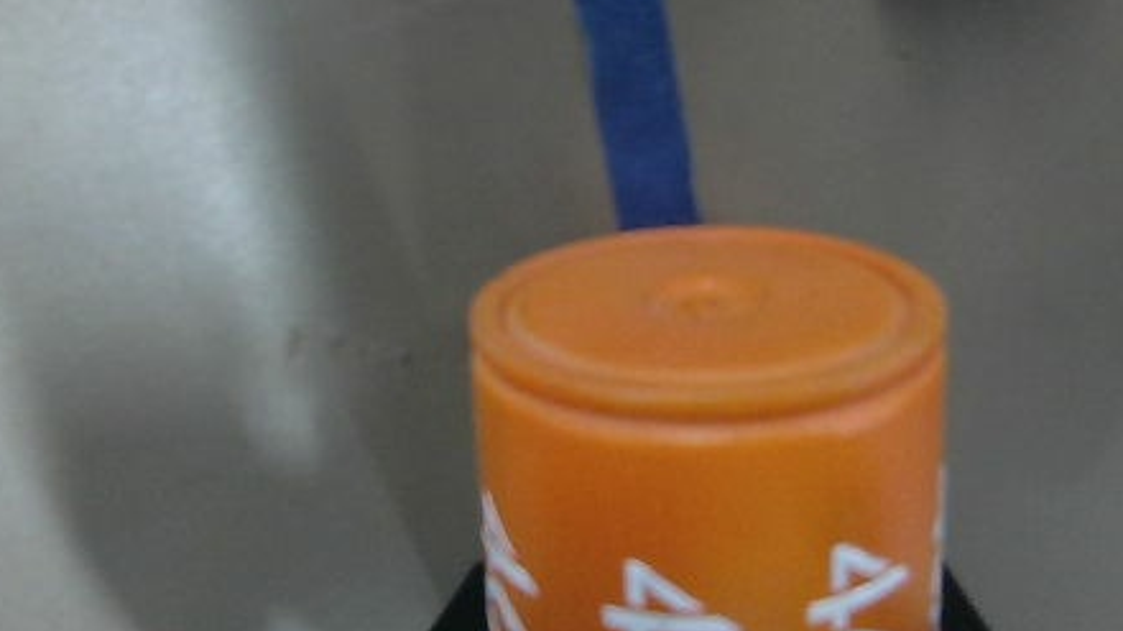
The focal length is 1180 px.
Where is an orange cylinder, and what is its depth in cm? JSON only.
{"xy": [710, 402], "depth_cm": 9.5}
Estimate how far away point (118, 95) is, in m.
0.127
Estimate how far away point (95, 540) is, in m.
0.139
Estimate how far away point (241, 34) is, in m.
0.127
